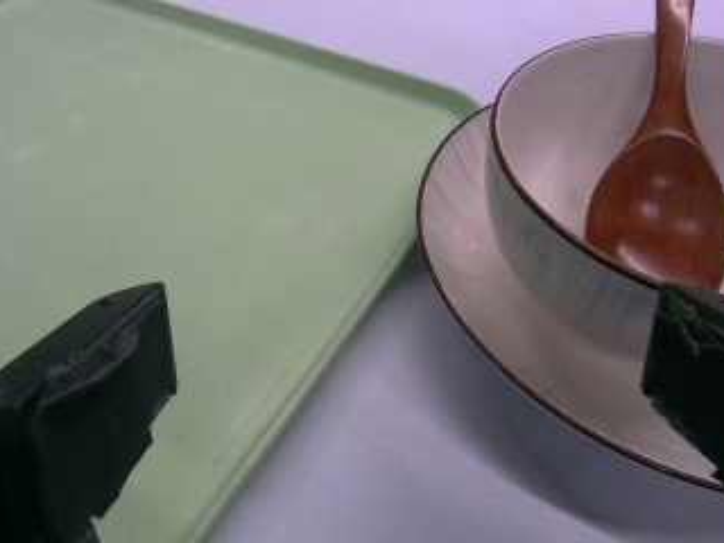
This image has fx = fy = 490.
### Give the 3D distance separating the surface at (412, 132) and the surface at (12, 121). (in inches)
Around 8.6 inches

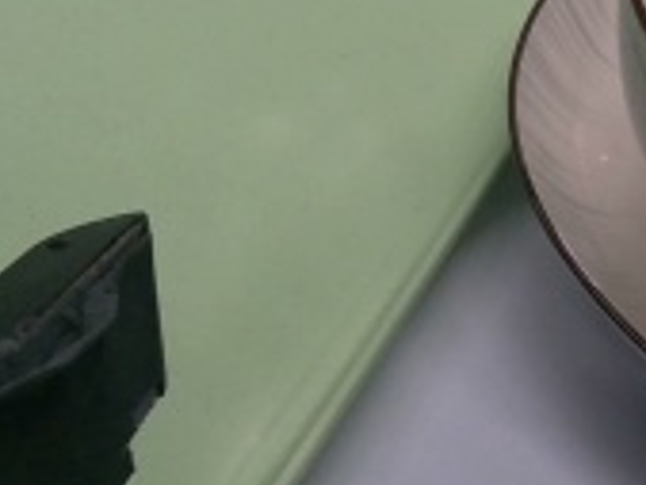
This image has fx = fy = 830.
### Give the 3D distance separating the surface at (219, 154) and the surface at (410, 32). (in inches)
Around 2.6 inches

